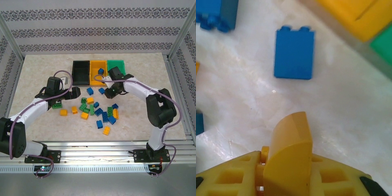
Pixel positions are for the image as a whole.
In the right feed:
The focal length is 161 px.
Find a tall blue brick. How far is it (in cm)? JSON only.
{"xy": [294, 53], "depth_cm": 12.9}
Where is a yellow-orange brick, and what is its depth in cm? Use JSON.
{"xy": [288, 151], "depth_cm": 6.0}
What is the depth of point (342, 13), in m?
0.107
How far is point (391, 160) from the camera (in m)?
0.143
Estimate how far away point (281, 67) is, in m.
0.131
